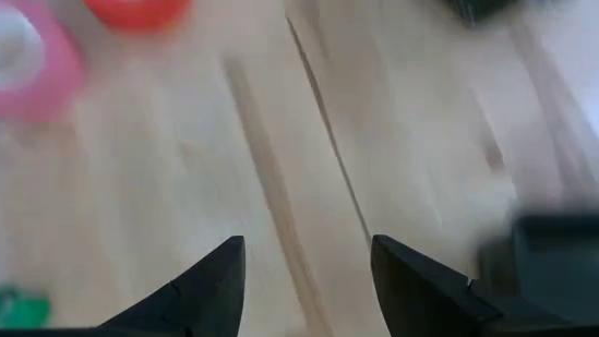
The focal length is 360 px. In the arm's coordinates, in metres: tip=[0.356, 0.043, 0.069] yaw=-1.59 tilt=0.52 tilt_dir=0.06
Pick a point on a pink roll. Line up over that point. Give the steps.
Pink roll: pixel (7, 56)
Spot straight below the gripper: (309, 255)
Gap right in the picture ~ -0.163 m
Gap up in the picture ~ 0.107 m
Picture right, in the arm's axes = (cos(yaw), sin(yaw)) = (cos(-1.59), sin(-1.59)) = (-0.019, -1.000)
Picture up, in the arm's axes = (-sin(yaw), cos(yaw)) = (1.000, -0.019)
Move = gap right * picture right + gap up * picture up = -0.163 * (-0.019, -1.000) + 0.107 * (1.000, -0.019) = (0.110, 0.161) m
New position = tip + move = (0.356, 0.043) + (0.110, 0.161) = (0.466, 0.204) m
Length of the move = sqrt(0.110**2 + 0.161**2) = 0.195 m
Lined up already (within 0.02 m)? 0.195 >= 0.02, so no
